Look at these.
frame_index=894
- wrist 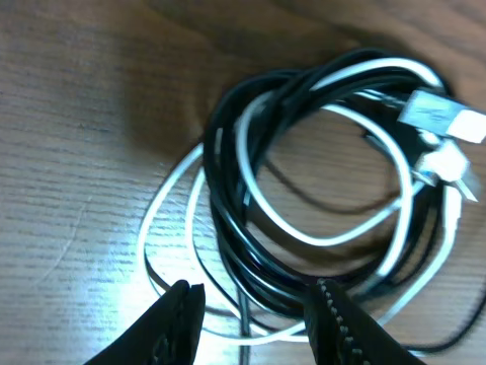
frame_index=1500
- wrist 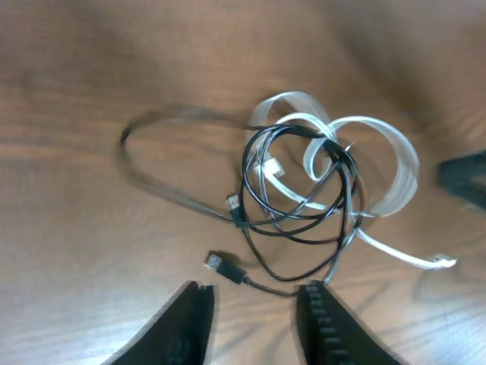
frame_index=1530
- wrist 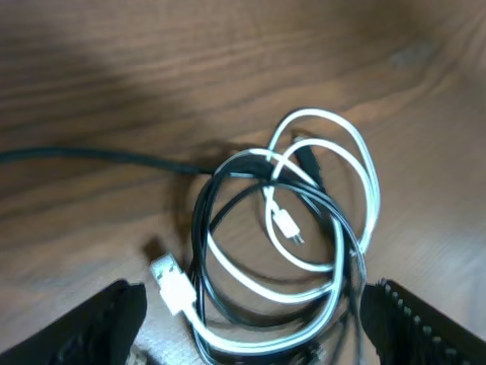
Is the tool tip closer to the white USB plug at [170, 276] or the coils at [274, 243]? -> The white USB plug sits closer.
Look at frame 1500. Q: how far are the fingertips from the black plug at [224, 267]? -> It's 24.6cm.
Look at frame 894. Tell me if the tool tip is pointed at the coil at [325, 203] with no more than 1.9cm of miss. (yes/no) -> No
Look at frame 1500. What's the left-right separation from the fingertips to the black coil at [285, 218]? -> 3.3cm to the right, approximately.
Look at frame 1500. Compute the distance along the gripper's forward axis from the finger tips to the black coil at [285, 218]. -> 24.7cm or so.
